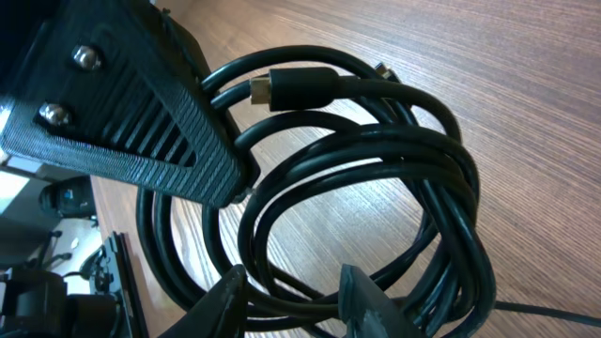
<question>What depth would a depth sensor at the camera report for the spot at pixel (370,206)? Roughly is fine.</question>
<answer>31 centimeters</answer>
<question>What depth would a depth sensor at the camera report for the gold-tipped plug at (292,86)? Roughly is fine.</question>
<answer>9 centimeters</answer>
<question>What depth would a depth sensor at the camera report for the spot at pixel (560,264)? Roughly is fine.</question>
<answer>22 centimeters</answer>
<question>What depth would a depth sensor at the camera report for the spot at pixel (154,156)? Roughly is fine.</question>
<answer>10 centimeters</answer>
